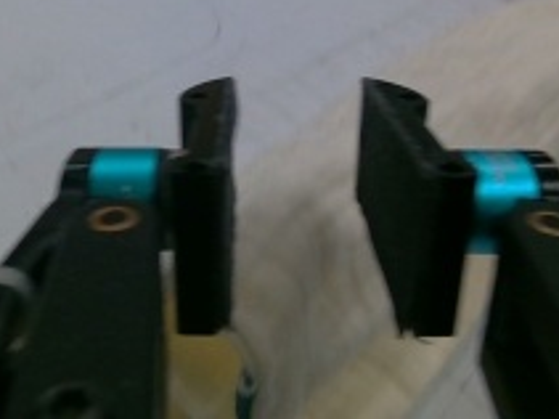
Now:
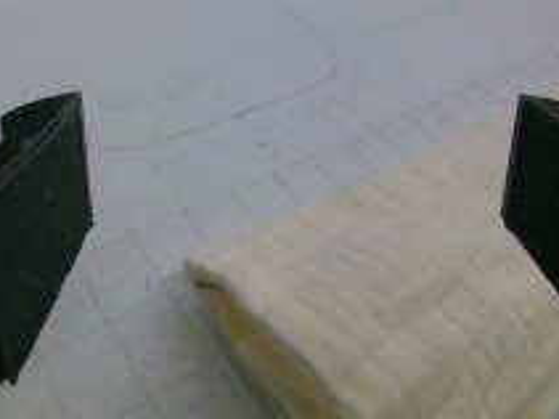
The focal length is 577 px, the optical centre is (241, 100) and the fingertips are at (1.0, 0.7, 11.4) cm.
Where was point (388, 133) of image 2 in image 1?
[272, 97]
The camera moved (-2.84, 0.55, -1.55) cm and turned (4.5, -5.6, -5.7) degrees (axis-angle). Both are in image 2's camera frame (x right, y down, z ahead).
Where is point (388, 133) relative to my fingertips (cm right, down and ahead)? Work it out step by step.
In image 1: (272, 97)
Lens distortion: small
Without the rotation = (272, 97) rotated by (-4.5, 5.6, 5.7) degrees = (327, 149)
Shift in x = 327 − 388 = -61 px
Pixels from centre = 327 − 241 = 86 px
Depth = (focal length × move right − pixels from centre × move ahead) ÷ shift = (577 × (-2.84) − 86 × (-1.55)) ÷ (-61) = (-1638.68 − (-133.3)) ÷ (-61) = -1505.38 ÷ (-61) = 24.7 cm
Right of the camera = (x − centre x) × depth ÷ focal length = (388 − 241) × 24.7 ÷ 577 = 6.3 cm
Down from the camera = (y − centre y) × depth ÷ focal length = (133 − 100) × 24.7 ÷ 577 = 1.4 cm
From the fingertips = (right, down, depth) − fingertips = (6.3, 1.4, 24.7) − (1.0, 0.7, 11.4) = (5.3, 0.7, 13.3) cm
Would the fingertips close on that exact spot? no
